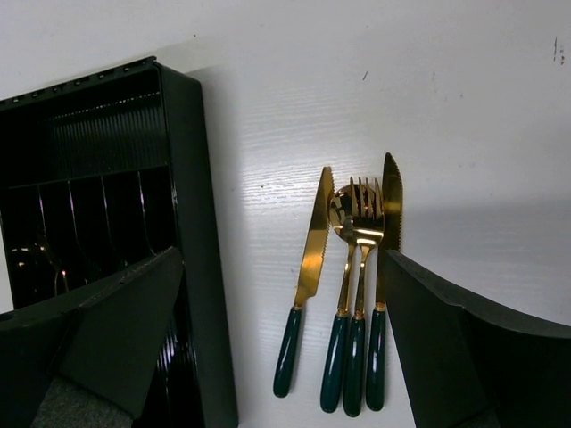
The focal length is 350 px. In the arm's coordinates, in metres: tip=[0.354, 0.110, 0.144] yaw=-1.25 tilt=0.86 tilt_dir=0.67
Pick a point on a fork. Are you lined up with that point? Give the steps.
Fork: pixel (368, 216)
Where the gripper would land if lowered straight down: (345, 226)
Gap right in the picture ≈ 0.015 m
Gap up in the picture ≈ 0.009 m
Picture right, in the arm's axes = (cos(yaw), sin(yaw)) = (cos(-1.25), sin(-1.25)) = (0.315, -0.949)
Picture up, in the arm's axes = (-sin(yaw), cos(yaw)) = (0.949, 0.315)
Move = gap right × picture right + gap up × picture up = 0.015 × (0.315, -0.949) + 0.009 × (0.949, 0.315) = (0.013, -0.011) m
New position = tip + move = (0.354, 0.110) + (0.013, -0.011) = (0.367, 0.099) m
Length of the move = √(0.013² + (-0.011)²) = 0.017 m
Lined up (within 0.02 m)? 0.017 < 0.02, so yes
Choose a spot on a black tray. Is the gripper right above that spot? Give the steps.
Black tray: pixel (105, 186)
Where the gripper would land if lowered straight down: (345, 226)
Gap right in the picture ≈ -0.212 m
Gap up in the picture ≈ 0.028 m
Picture right, in the arm's axes = (cos(yaw), sin(yaw)) = (cos(-1.25), sin(-1.25)) = (0.315, -0.949)
Picture up, in the arm's axes = (-sin(yaw), cos(yaw)) = (0.949, 0.315)
Move = gap right × picture right + gap up × picture up = -0.212 × (0.315, -0.949) + 0.028 × (0.949, 0.315) = (-0.040, 0.210) m
New position = tip + move = (0.354, 0.110) + (-0.040, 0.210) = (0.314, 0.320) m
Length of the move = √((-0.040)² + 0.210²) = 0.214 m
Lined up (within 0.02 m)? 0.214 ≥ 0.02, so no
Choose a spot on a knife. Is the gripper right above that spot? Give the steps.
Knife: pixel (312, 262)
Where the gripper would land if lowered straight down: (345, 226)
Gap right in the picture ≈ -0.029 m
Gap up in the picture ≈ -0.031 m
Picture right, in the arm's axes = (cos(yaw), sin(yaw)) = (cos(-1.25), sin(-1.25)) = (0.315, -0.949)
Picture up, in the arm's axes = (-sin(yaw), cos(yaw)) = (0.949, 0.315)
Move = gap right × picture right + gap up × picture up = -0.029 × (0.315, -0.949) + (-0.031) × (0.949, 0.315) = (-0.039, 0.018) m
New position = tip + move = (0.354, 0.110) + (-0.039, 0.018) = (0.315, 0.128) m
Length of the move = √((-0.039)² + 0.018²) = 0.043 m
Lined up (within 0.02 m)? 0.043 ≥ 0.02, so no
